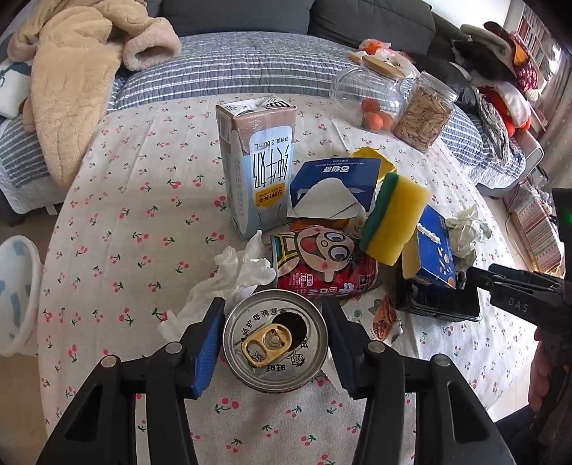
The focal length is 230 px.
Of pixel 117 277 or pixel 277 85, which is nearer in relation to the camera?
pixel 117 277

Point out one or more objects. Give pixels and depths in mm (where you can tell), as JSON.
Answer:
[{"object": "milk carton", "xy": [257, 164], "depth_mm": 160}, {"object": "beige blanket", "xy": [77, 66]}, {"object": "tray", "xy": [438, 303], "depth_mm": 169}, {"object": "opened red drink can", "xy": [280, 339], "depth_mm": 92}, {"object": "blue tissue box", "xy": [336, 187], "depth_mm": 211}, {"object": "crumpled white tissue", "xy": [239, 277]}]

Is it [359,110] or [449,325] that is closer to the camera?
[449,325]

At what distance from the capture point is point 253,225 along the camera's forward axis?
0.677ft

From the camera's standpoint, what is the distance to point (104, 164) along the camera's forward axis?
0.818ft

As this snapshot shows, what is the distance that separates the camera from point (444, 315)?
6.85 inches

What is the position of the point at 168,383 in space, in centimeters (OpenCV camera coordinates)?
(-3.6, 4.7, 5.3)

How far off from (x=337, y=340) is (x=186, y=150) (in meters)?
0.29

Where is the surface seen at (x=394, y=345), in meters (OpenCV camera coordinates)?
(0.104, 0.104, 0.180)

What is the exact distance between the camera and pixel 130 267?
7.17 inches

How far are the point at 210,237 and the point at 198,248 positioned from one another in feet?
0.05

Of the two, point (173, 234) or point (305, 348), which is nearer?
point (305, 348)

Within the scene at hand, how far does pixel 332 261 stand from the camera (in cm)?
17.0

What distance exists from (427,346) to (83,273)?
1.188 feet

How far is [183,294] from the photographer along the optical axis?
18.1cm

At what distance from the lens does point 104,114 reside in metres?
0.31

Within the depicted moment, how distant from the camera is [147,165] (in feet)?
0.83

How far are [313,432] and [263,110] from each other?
24.4 centimetres
